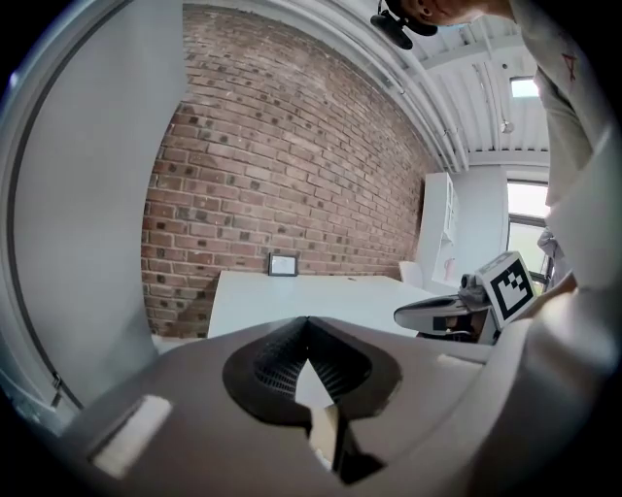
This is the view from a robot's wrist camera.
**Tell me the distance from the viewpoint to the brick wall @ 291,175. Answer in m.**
0.701 metres

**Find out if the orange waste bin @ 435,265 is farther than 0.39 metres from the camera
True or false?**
I can't answer that: there isn't an orange waste bin in the photo.

